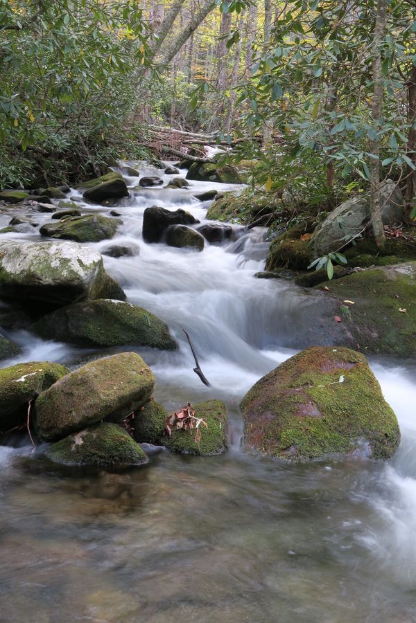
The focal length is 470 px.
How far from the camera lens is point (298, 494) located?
3.02 meters

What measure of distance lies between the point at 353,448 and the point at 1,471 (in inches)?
98.4

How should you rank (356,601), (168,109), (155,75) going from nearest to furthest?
(356,601), (155,75), (168,109)

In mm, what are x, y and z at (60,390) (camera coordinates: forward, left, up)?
(3398, 1069, -571)

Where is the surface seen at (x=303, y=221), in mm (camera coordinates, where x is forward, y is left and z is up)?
(7922, -1612, 1518)

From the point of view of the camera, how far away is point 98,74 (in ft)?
18.0

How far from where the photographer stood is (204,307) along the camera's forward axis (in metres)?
6.92

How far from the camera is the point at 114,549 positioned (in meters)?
2.24

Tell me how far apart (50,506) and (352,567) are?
65.3 inches

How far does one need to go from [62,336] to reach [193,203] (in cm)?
865

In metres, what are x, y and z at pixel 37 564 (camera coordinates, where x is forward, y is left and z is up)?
(2.06, 0.75, -1.12)

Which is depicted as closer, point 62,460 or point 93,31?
point 62,460

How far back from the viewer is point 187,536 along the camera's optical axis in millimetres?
2434

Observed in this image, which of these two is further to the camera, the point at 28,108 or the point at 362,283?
the point at 362,283

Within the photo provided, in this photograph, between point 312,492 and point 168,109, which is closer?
point 312,492

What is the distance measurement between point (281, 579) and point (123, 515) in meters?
0.93

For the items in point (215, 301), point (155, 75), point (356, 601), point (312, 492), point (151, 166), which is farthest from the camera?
point (151, 166)

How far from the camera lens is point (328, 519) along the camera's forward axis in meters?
2.74

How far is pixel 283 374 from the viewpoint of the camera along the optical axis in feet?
13.7

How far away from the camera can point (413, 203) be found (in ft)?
22.1

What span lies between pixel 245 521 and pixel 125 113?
35.8 feet

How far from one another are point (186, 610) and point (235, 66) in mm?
19069

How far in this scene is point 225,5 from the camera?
455 centimetres
